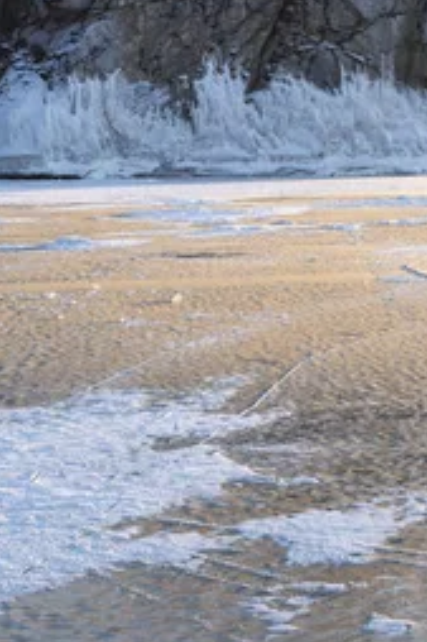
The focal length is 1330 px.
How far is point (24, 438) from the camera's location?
5.32m

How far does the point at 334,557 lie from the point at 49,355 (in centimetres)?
373

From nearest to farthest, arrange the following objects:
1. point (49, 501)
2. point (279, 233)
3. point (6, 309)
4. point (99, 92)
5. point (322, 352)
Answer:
point (49, 501)
point (322, 352)
point (6, 309)
point (279, 233)
point (99, 92)

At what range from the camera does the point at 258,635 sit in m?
3.31

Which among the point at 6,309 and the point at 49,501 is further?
the point at 6,309

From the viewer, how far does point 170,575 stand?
12.3ft

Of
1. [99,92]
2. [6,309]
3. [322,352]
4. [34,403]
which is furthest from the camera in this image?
[99,92]

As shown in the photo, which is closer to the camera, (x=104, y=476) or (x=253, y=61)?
(x=104, y=476)

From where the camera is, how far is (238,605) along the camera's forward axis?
11.5ft

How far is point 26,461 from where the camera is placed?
4.96m

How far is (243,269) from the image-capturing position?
11733 millimetres

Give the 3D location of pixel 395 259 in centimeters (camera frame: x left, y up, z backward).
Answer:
(-172, 58, -1249)

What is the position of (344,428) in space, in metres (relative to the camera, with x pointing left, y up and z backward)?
(-0.54, -0.44, -5.52)

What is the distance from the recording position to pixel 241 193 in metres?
28.3

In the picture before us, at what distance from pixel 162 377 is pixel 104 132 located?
33859 millimetres

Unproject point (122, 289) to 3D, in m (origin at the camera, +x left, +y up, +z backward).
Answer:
(0.70, 0.25, -10.38)

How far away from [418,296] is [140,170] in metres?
30.1

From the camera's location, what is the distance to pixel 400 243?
46.8ft

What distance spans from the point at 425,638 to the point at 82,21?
129 ft

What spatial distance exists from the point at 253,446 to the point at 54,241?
9937 mm

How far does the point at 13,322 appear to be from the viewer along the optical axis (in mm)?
8631

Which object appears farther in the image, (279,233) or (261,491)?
(279,233)

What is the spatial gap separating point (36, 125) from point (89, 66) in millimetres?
2823
